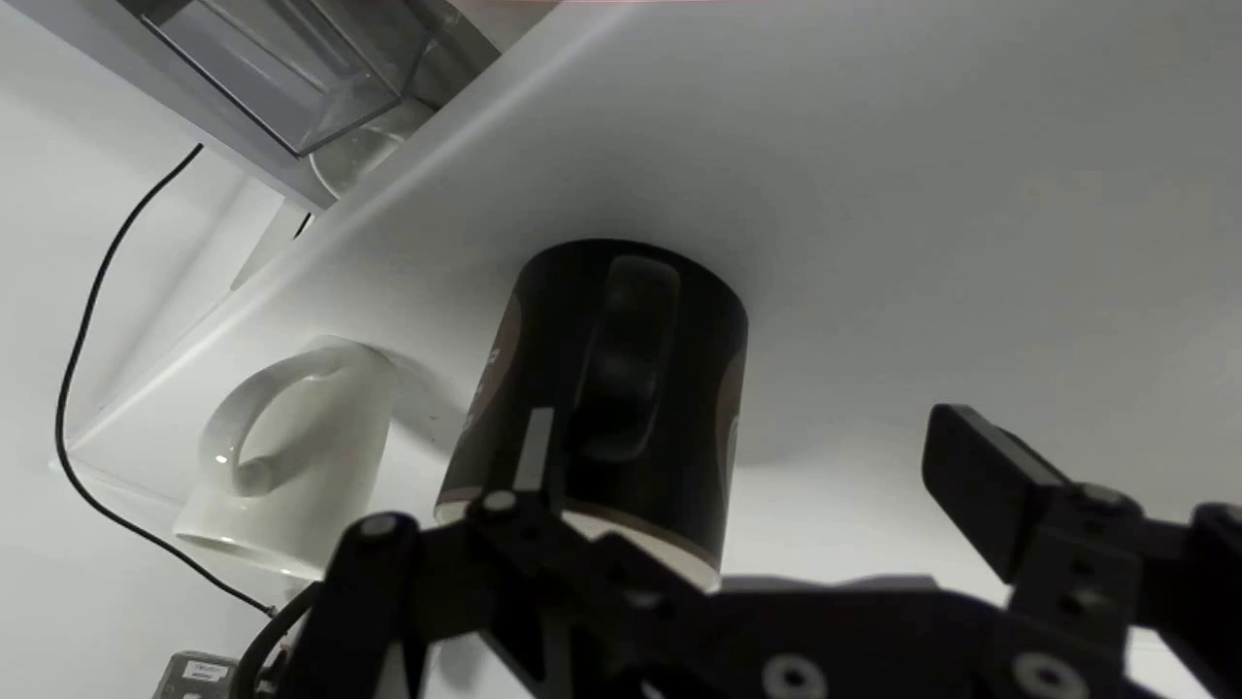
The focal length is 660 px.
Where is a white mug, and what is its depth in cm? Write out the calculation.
Pixel: (291, 448)
Opposite edges: (206, 423), (375, 475)
Apparent size = √((375 - 206)² + (475 - 423)²) = 177 px
Physical size ≈ 7.7 cm
Distance from the camera = focal length × physical size / apparent size = 660 × 7.7 / 177 = 28.7 cm
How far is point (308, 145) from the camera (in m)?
0.39
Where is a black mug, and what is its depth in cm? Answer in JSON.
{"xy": [602, 420], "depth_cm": 16.9}
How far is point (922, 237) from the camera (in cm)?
18.2
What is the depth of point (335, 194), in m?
0.46
